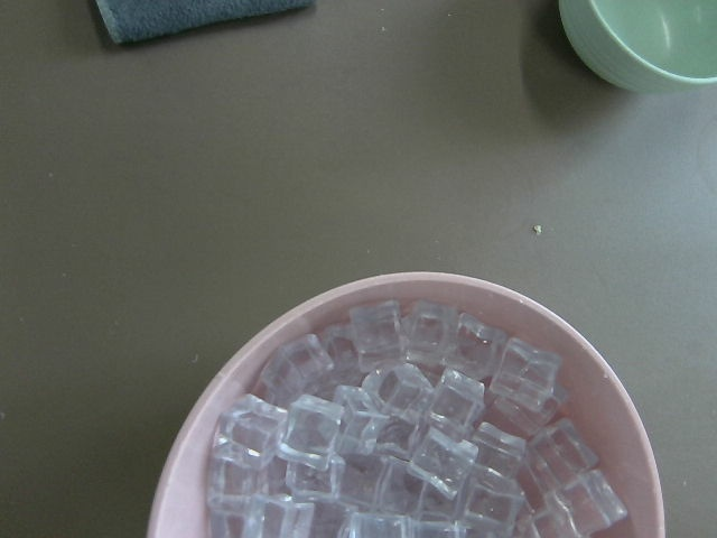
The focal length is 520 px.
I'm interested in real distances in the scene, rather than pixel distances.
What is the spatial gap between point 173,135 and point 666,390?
1.116ft

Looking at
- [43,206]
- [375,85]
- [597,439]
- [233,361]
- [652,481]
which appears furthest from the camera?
[375,85]

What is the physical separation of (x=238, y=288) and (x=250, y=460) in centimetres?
9.8

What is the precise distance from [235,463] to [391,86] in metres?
0.230

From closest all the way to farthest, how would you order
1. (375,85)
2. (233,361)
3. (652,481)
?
(233,361) → (652,481) → (375,85)

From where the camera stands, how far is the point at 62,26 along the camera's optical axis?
28.5 centimetres

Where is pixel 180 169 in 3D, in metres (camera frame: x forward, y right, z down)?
(0.288, -0.099, -0.054)

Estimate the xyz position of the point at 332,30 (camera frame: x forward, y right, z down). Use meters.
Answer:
(0.317, -0.017, -0.145)

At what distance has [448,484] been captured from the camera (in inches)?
9.25

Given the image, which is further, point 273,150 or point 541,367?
point 273,150

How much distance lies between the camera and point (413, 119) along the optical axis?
320mm

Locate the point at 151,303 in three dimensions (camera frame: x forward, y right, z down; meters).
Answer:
(0.276, -0.111, 0.019)

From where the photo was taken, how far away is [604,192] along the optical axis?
1.117 feet

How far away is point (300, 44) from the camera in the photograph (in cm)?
31.2

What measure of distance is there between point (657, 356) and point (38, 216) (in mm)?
374

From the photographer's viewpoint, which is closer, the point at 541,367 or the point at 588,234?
the point at 541,367

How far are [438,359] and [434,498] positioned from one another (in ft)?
0.212

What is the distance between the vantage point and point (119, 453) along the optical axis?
0.264 m

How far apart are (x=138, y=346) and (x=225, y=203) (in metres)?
0.090

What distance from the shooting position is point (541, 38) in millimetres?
346

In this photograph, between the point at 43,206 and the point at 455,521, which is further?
the point at 43,206

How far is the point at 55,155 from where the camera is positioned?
0.276m

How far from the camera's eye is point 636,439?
21.4 cm
